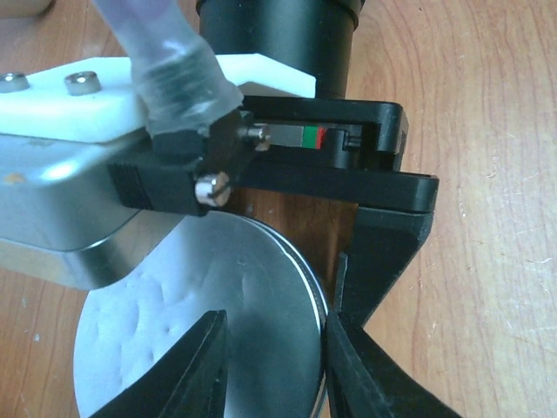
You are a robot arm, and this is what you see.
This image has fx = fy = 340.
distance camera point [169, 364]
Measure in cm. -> about 6.4 centimeters
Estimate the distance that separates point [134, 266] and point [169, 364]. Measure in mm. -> about 20 millimeters
